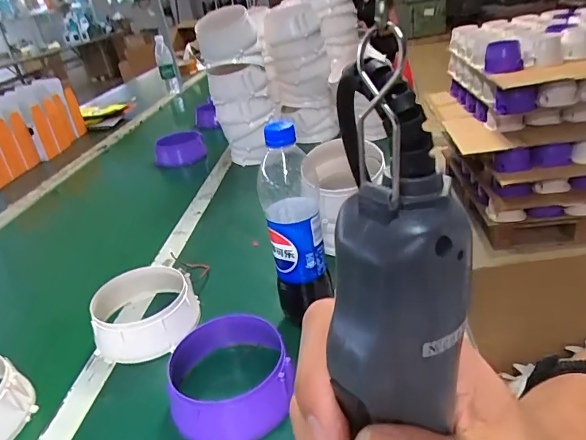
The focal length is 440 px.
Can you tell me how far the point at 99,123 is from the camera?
148.3 cm

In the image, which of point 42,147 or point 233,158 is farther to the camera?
point 42,147

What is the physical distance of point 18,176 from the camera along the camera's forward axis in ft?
3.72

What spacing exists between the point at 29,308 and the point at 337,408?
1.01 metres

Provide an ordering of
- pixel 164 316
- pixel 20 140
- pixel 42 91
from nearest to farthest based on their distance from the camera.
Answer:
pixel 164 316 → pixel 20 140 → pixel 42 91

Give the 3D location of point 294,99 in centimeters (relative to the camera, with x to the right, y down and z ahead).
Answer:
(0.3, -29.1, 107.1)

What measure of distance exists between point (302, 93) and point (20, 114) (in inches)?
28.50

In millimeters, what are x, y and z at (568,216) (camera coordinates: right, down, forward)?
(1106, -13, 1784)

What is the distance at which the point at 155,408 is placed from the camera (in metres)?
0.45

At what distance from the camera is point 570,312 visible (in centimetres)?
93.9

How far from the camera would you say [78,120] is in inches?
55.19

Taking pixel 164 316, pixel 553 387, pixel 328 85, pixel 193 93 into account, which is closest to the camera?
pixel 553 387

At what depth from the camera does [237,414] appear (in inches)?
15.43

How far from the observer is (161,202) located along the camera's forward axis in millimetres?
1200

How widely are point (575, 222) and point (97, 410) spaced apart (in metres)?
1.93

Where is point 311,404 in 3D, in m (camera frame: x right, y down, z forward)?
(0.006, 0.056, 0.136)

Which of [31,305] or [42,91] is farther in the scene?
[42,91]

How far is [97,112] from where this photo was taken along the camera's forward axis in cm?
148.3

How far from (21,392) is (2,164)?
0.81 meters

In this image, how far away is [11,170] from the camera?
1111mm

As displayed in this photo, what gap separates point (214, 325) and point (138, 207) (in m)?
0.83

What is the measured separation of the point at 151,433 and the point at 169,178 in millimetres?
794
